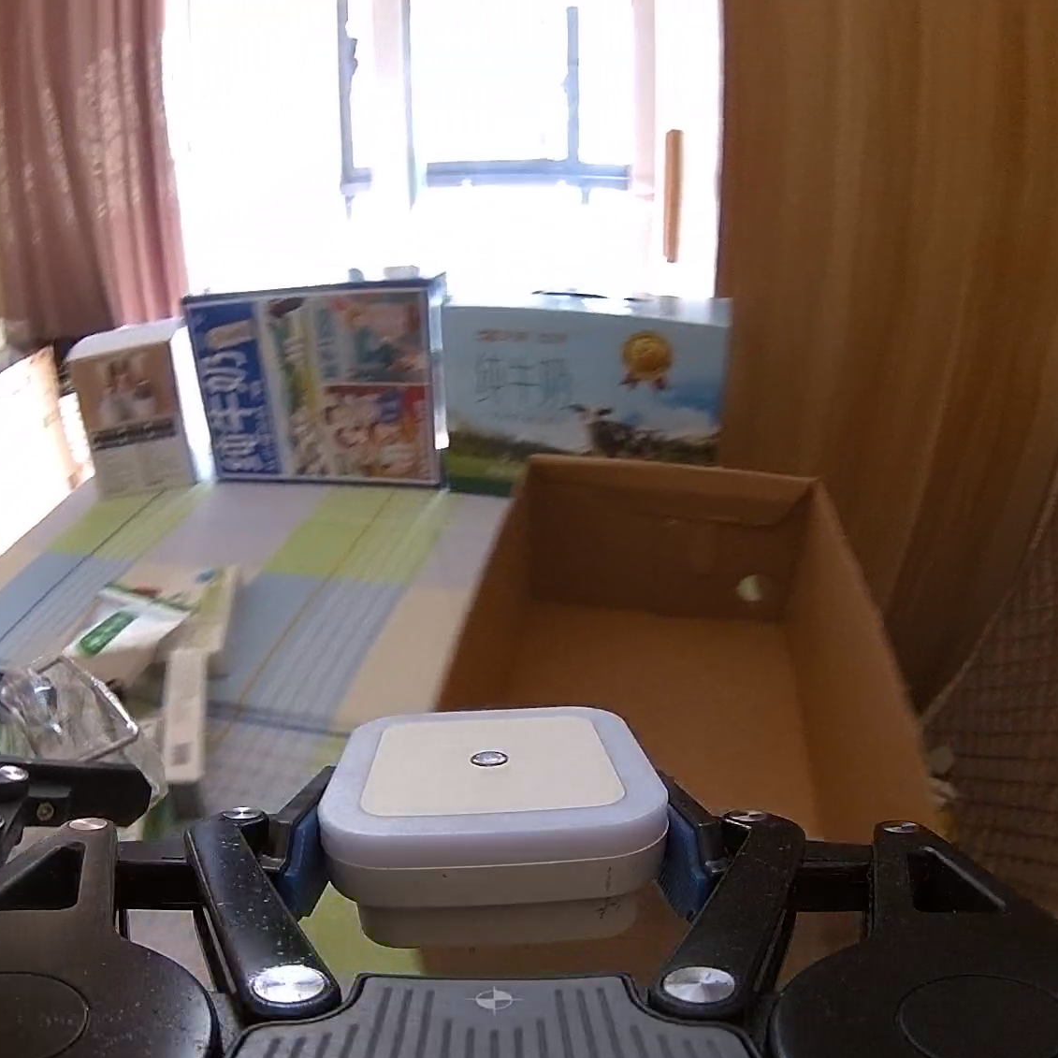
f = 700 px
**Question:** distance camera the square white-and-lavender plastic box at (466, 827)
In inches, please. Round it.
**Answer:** 4 inches

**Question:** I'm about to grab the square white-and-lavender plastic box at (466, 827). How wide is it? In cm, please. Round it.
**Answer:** 5 centimeters

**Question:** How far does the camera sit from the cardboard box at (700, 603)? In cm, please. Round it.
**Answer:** 53 centimeters

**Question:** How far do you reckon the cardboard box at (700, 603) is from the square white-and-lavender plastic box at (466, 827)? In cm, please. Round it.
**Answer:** 46 centimeters

